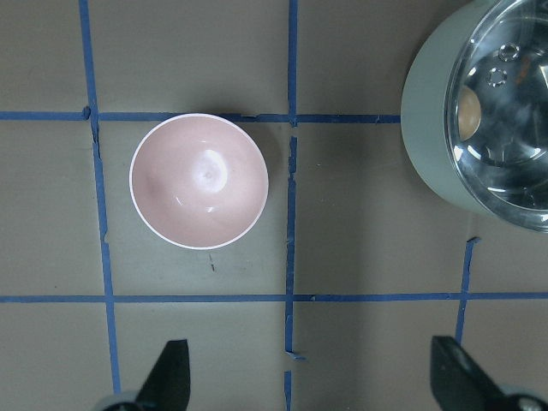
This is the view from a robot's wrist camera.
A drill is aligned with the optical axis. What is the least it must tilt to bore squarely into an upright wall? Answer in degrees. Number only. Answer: 77
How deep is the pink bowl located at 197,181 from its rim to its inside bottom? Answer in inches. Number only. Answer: 2.3
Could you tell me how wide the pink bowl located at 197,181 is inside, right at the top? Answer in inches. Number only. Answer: 5.6
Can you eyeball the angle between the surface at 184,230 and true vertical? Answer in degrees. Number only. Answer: 23
